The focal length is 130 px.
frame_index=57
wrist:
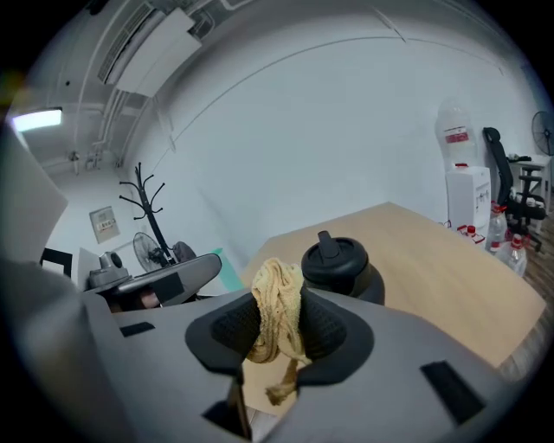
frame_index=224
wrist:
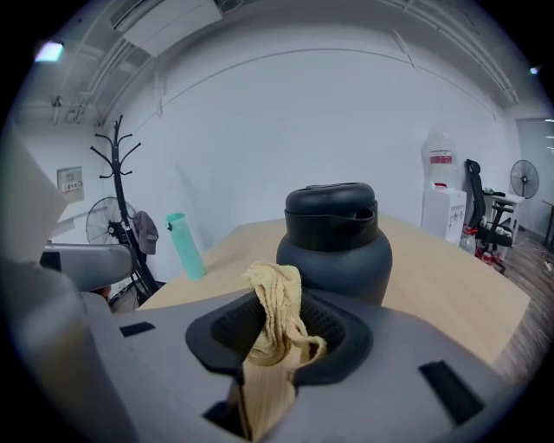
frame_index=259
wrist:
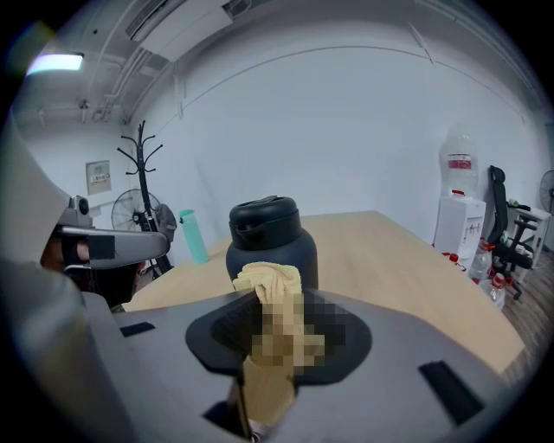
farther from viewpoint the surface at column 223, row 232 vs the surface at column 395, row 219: surface at column 223, row 232
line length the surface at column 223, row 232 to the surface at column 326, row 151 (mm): 1246
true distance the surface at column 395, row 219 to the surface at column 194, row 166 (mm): 2017
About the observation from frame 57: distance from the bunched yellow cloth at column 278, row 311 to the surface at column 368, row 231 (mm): 690
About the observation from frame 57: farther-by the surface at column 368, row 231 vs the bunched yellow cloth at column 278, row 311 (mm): 517
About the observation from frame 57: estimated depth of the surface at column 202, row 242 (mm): 1532
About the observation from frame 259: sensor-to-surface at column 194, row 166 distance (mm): 1261
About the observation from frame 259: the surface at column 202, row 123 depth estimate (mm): 1099
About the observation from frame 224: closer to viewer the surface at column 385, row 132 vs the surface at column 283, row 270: surface at column 283, row 270
